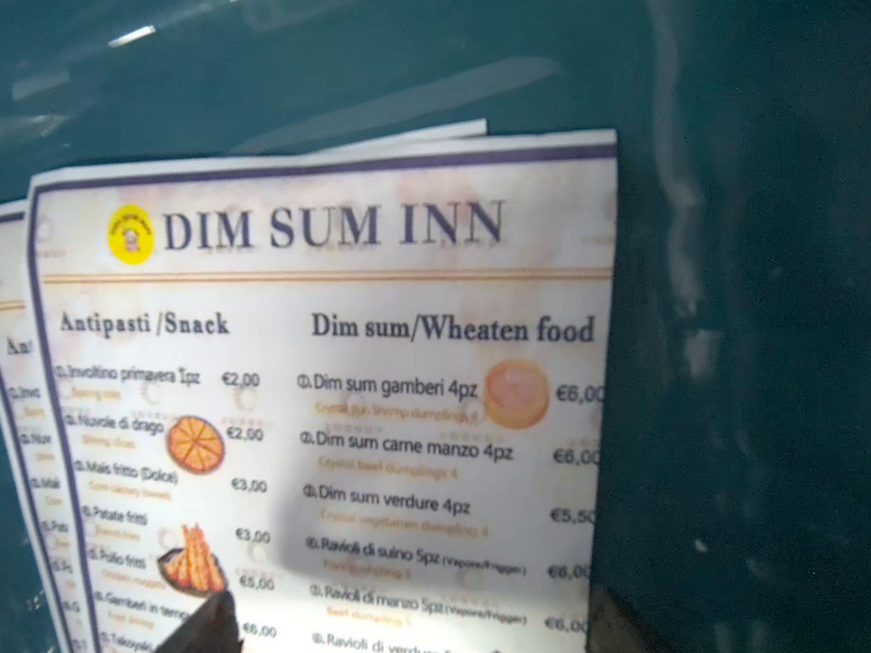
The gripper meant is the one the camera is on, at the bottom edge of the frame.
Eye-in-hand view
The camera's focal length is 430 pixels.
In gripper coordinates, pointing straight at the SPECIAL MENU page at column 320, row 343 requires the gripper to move up.
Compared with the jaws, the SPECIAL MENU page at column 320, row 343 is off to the left.
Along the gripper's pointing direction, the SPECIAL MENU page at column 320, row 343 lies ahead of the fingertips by 0.03 metres.
